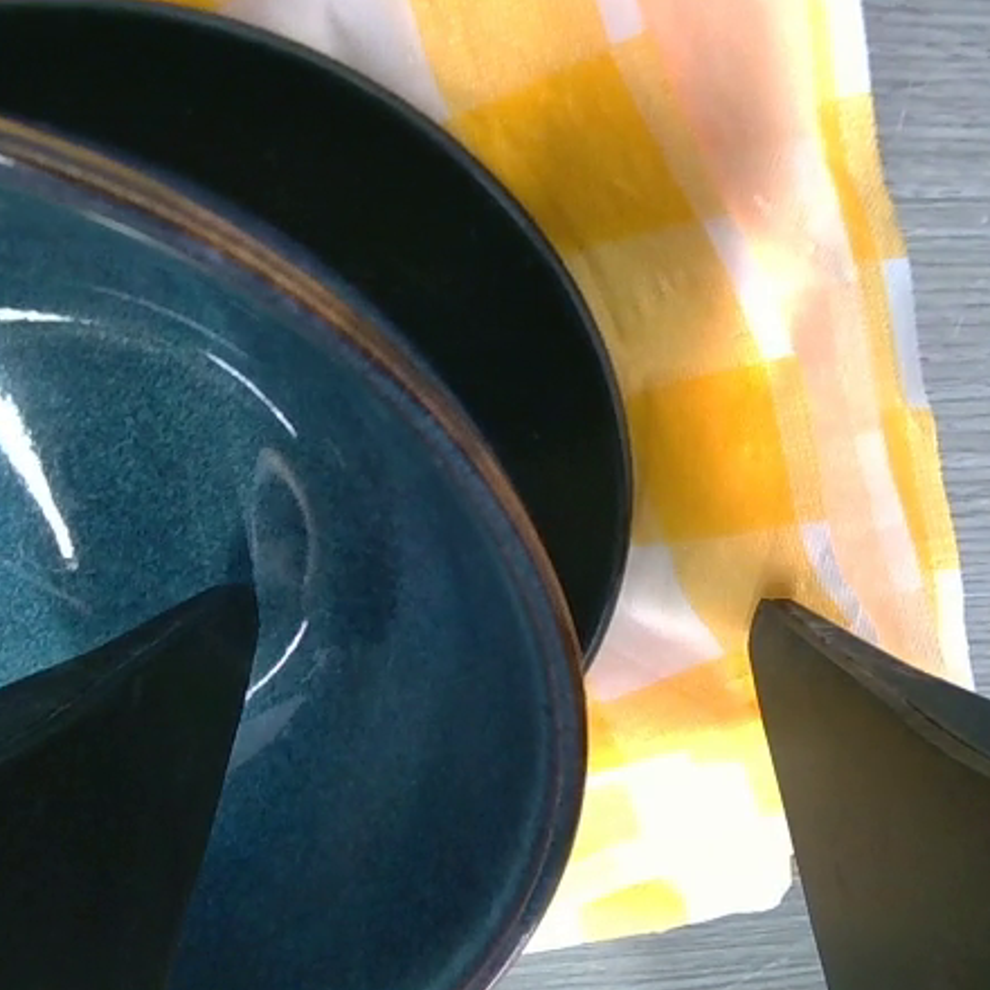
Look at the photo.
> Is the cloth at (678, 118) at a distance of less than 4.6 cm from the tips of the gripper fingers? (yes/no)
No.
